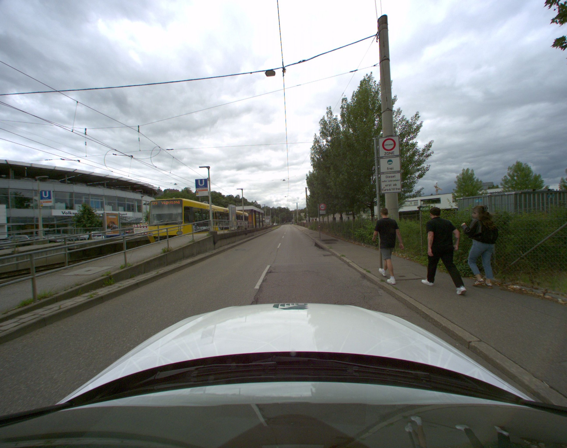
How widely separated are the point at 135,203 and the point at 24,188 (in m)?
18.0

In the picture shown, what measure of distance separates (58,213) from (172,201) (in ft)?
126

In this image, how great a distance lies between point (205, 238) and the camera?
1142 centimetres

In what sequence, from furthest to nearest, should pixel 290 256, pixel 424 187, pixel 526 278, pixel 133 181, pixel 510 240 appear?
pixel 133 181 > pixel 424 187 > pixel 290 256 > pixel 510 240 > pixel 526 278

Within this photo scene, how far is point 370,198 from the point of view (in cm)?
1431

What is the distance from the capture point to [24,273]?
8462mm

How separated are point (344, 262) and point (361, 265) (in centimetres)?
137

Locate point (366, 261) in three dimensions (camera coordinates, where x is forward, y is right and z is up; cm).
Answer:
(770, 288, -140)

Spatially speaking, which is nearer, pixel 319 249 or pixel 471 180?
pixel 319 249

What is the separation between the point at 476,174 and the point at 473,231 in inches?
1913

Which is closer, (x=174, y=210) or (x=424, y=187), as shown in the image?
(x=174, y=210)

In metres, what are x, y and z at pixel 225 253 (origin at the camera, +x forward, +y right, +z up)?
(11.68, -3.41, -1.68)

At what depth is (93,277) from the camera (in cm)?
534

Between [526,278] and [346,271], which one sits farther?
[346,271]

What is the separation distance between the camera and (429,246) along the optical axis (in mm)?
4182

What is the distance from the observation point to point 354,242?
14298mm

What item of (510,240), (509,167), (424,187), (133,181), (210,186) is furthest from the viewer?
(133,181)

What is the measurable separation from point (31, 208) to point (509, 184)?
269 feet

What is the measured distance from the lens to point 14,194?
34.8 m

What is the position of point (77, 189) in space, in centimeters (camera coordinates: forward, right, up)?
(3926, -3895, 613)

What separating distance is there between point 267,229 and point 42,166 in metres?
38.1

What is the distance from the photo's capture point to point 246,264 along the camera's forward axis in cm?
854

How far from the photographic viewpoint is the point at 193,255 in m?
9.85
